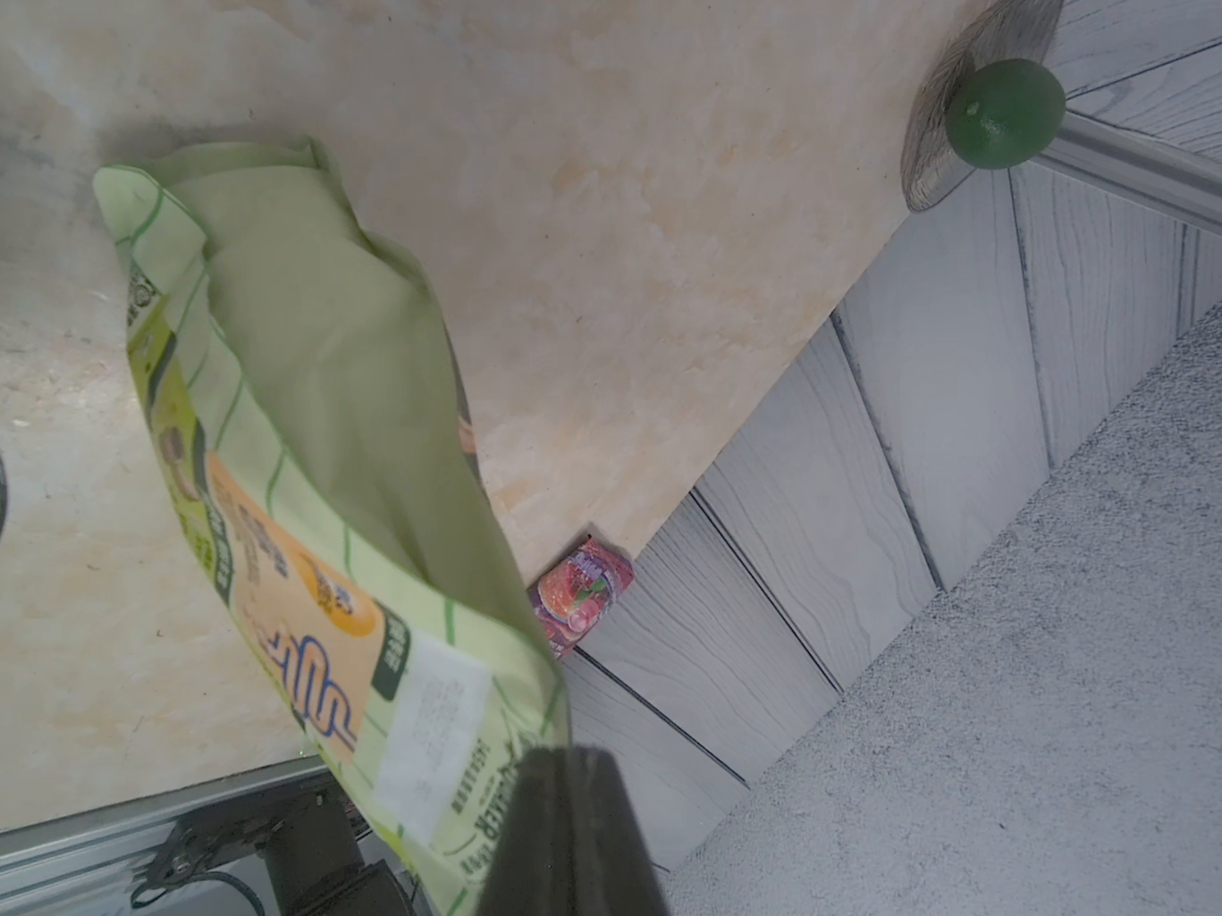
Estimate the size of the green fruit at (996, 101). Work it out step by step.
Real size ≈ 6.7 cm
Opposite edges: (976, 71), (1033, 155)
Apparent size = √((1033 - 976)² + (155 - 71)²) = 102 px
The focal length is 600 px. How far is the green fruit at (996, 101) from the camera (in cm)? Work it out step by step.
Distance = focal length · real size / apparent size = 600 · 6.7 / 102 = 39.4 cm
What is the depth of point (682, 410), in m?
0.497
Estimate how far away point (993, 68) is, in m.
0.415
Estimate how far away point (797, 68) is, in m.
0.334
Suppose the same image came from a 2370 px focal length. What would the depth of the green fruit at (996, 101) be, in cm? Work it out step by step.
Distance = focal length · real size / apparent size = 2370 · 6.7 / 102 = 155.7 cm
